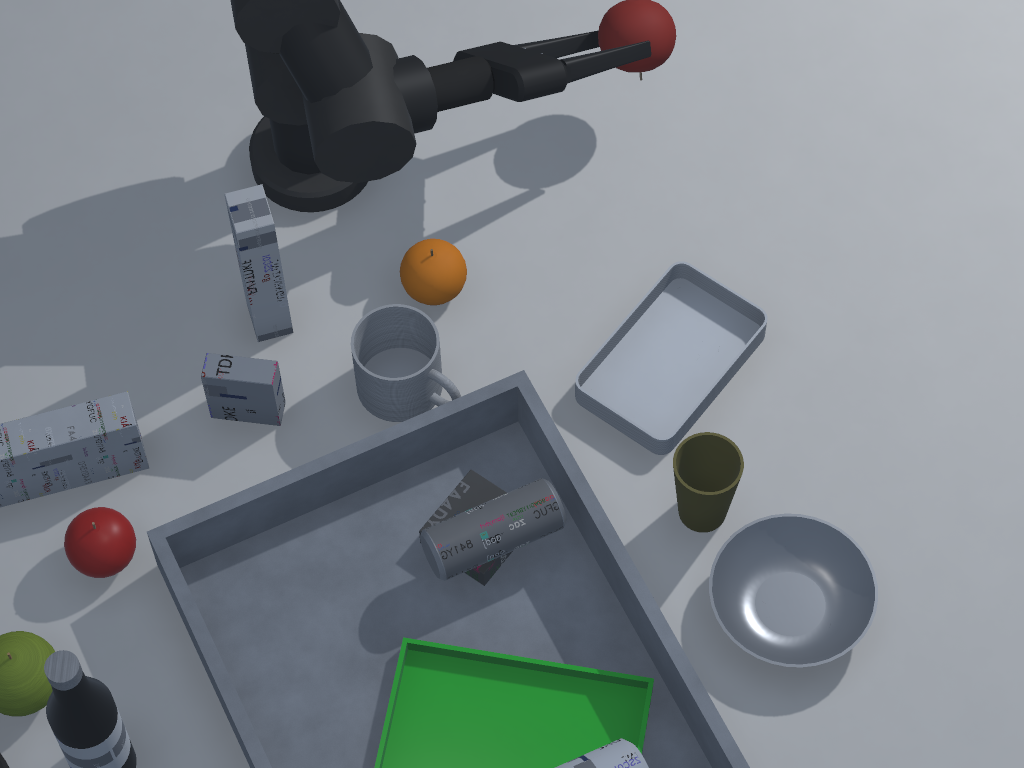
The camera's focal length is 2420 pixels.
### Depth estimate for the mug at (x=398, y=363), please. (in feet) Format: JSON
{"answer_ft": 8.1}

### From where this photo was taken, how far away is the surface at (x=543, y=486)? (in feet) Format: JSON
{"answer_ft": 7.6}

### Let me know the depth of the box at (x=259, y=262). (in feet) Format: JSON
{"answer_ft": 7.8}

